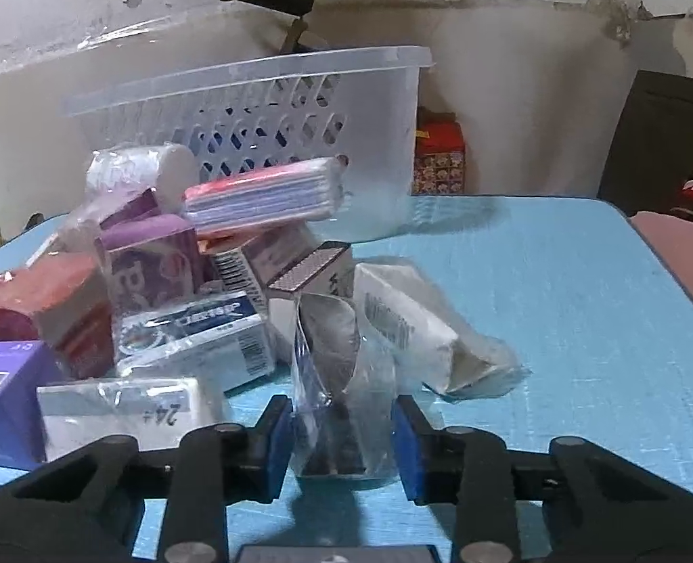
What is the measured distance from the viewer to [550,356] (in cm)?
20.7

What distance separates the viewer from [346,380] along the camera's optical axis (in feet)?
0.45

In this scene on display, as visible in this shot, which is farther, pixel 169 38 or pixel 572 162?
pixel 572 162

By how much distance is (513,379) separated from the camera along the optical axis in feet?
0.64

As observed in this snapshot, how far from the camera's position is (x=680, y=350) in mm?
196

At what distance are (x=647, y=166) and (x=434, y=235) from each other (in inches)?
36.41

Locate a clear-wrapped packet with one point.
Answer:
(338,398)

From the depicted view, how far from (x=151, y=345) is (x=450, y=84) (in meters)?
1.01

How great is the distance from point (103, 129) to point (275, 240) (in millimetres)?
204

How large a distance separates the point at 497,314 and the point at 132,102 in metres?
0.27

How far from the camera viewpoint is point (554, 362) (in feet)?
0.67

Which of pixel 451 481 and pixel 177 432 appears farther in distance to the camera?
pixel 177 432

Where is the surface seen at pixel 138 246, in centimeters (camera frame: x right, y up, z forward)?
(-8.5, 1.4, 19.5)

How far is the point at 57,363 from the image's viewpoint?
0.18 m

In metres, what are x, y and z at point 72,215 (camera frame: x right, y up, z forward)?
(-0.152, 0.037, 0.249)

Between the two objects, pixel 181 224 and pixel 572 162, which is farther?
pixel 572 162

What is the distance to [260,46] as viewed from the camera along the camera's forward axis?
0.95 m

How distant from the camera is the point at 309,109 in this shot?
29.7 cm
